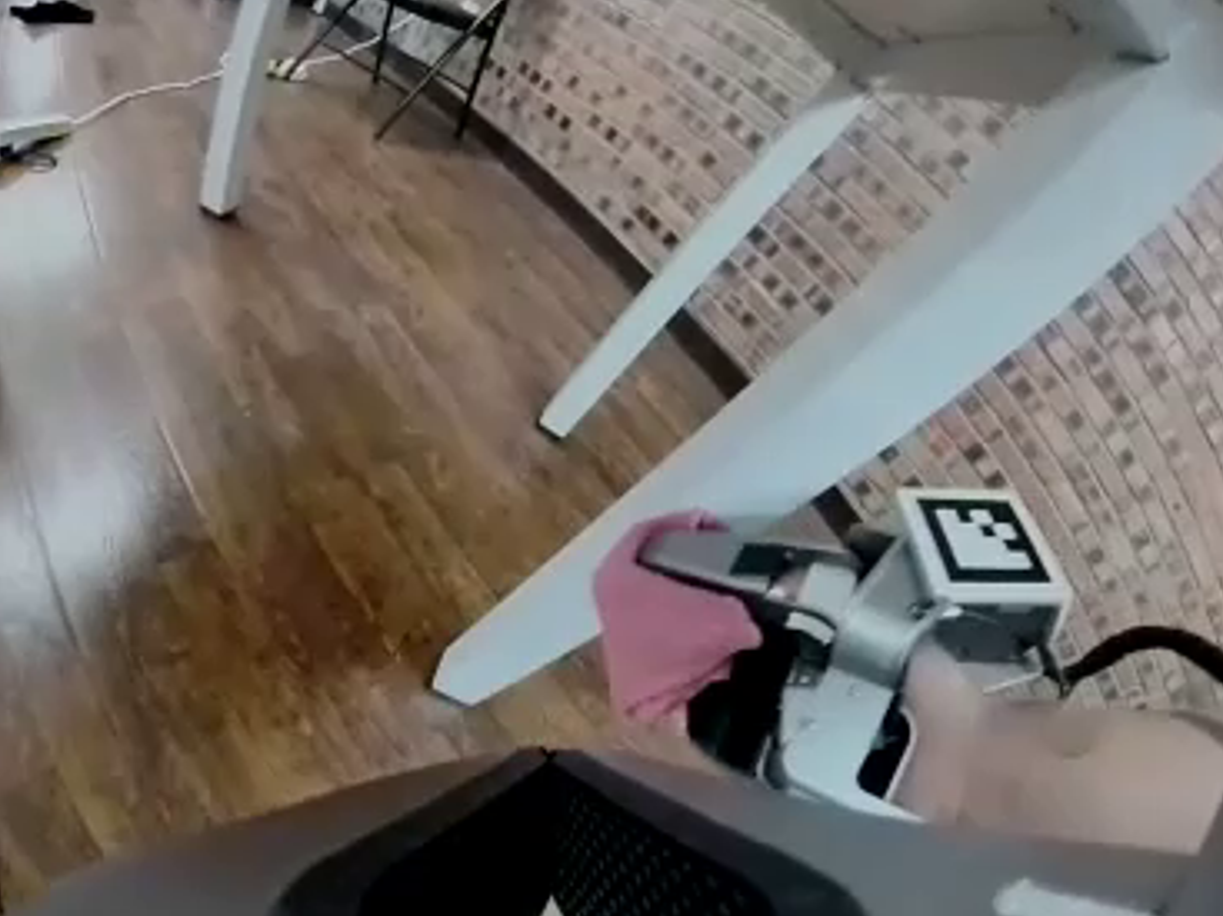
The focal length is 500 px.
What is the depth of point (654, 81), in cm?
119.5
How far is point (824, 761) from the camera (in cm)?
15.9
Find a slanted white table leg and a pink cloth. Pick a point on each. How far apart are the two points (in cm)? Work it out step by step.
Slanted white table leg: pixel (844, 384), depth ≈ 20.4 cm
Pink cloth: pixel (674, 637), depth ≈ 21.7 cm
Offset in the image plane ≈ 13.6 cm
Depth offset = 21.7 − 20.4 = 1.3 cm
Total distance = √(offset in the image plane² + depth offset²) = √(13.6² + 1.3²) = 13.7 cm
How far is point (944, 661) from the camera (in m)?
0.16
